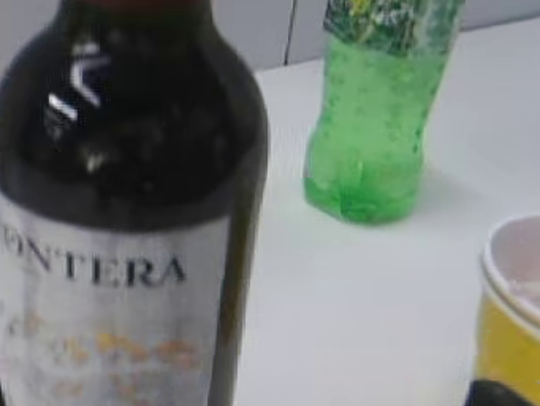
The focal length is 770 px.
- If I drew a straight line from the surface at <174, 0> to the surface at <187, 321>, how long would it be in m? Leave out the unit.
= 0.064
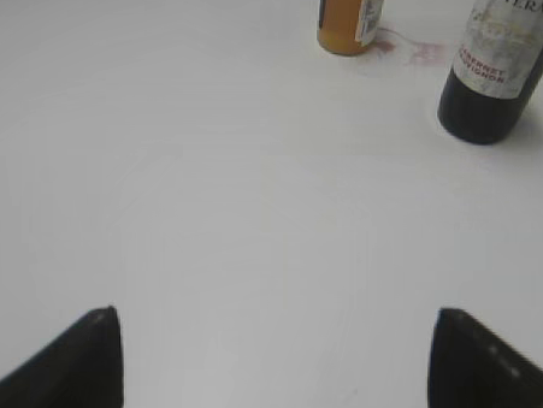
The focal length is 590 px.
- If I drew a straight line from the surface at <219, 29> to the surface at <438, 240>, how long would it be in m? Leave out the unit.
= 0.277
